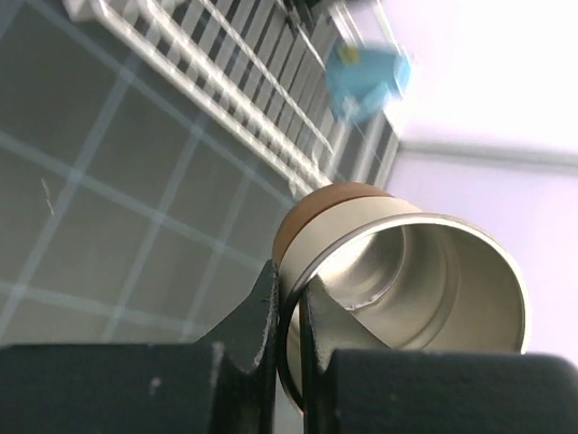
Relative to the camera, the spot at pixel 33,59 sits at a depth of 34.0cm.
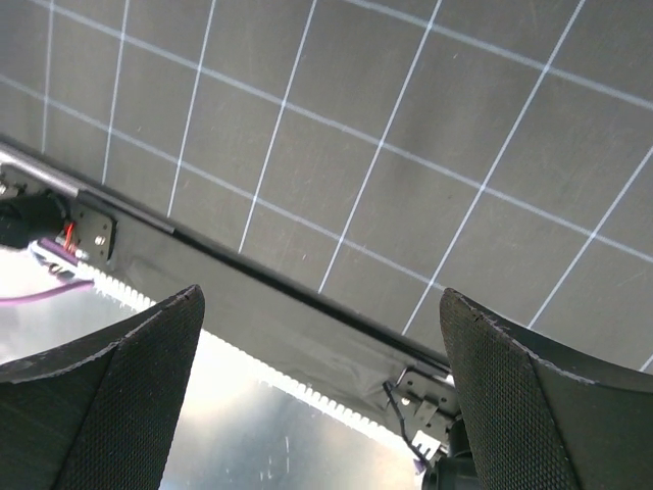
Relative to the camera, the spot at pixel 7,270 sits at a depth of 62.5cm.
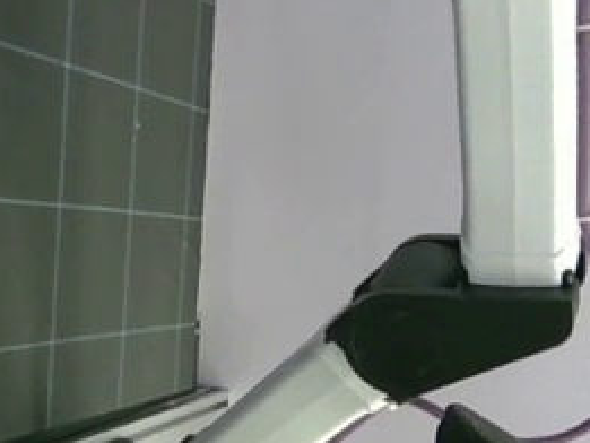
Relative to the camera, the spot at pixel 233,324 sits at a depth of 97.7cm.
